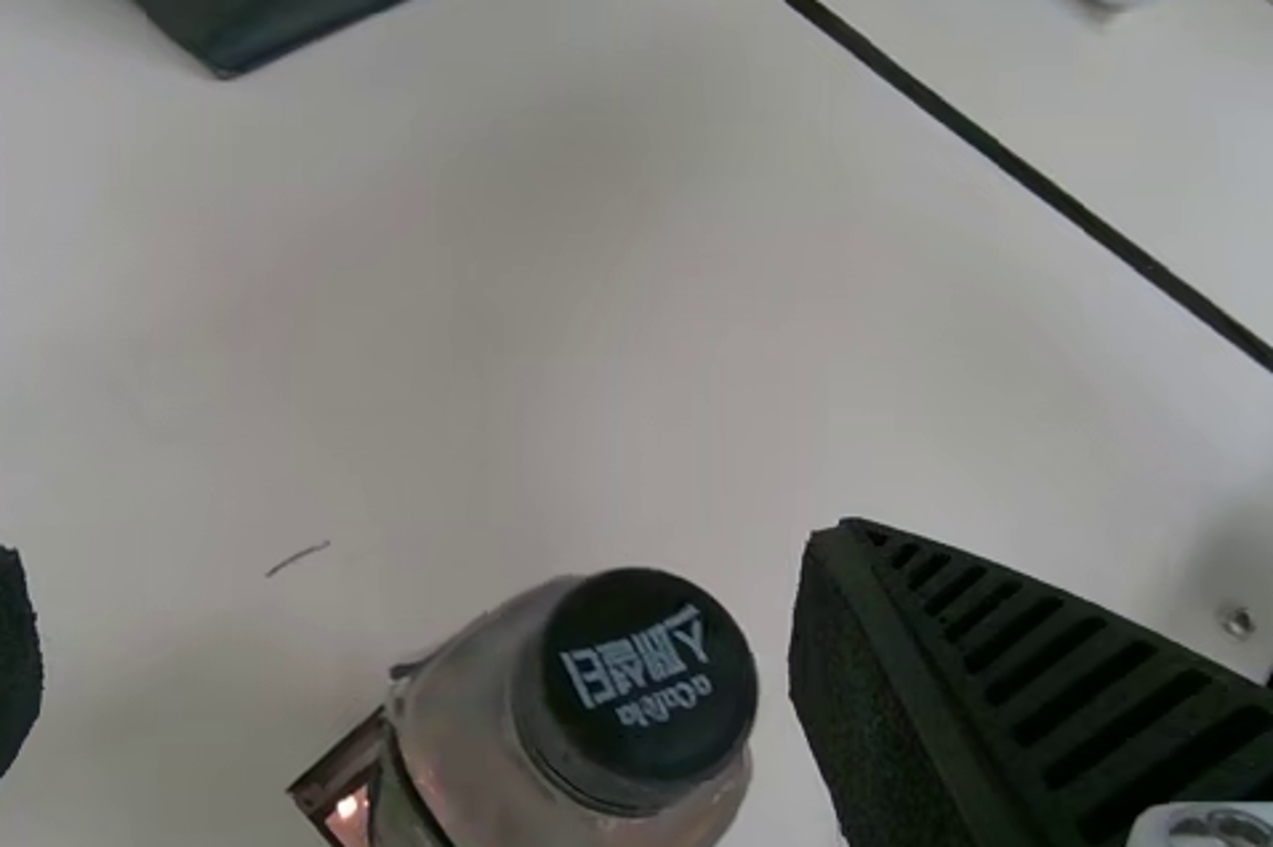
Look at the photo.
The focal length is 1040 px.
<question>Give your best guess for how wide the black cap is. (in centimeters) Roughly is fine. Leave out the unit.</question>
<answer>4</answer>
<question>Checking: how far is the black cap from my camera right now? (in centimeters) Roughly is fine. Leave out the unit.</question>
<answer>17</answer>
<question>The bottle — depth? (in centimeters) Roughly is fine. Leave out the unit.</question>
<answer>17</answer>
